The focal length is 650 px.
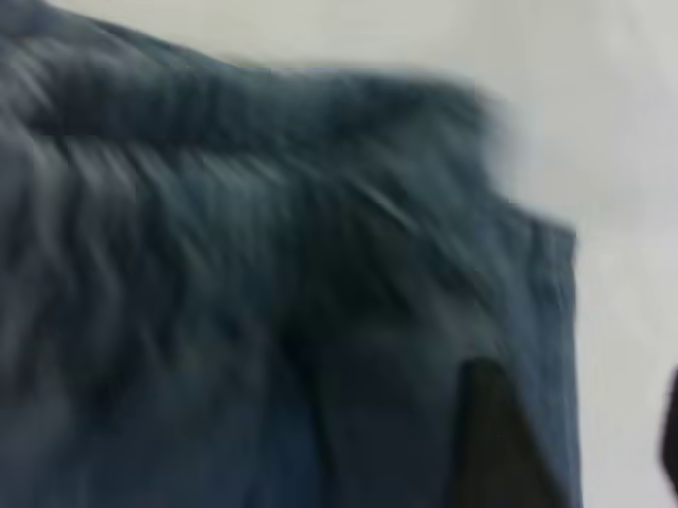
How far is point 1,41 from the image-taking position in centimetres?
19.7

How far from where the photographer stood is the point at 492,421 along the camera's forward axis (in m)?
0.103

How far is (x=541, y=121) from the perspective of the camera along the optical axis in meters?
0.266

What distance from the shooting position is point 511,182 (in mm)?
249

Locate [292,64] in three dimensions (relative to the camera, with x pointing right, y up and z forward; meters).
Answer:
(-0.018, 0.069, 0.226)

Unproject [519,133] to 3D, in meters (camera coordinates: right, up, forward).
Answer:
(0.069, 0.051, 0.259)

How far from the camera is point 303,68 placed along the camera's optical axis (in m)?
0.227

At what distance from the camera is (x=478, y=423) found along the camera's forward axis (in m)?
0.102

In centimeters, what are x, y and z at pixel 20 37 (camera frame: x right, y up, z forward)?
(-9.9, 6.8, 19.9)

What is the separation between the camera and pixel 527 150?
0.847 ft

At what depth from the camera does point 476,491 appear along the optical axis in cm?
8.3

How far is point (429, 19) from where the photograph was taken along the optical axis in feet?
0.833

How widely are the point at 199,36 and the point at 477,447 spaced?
0.171 m
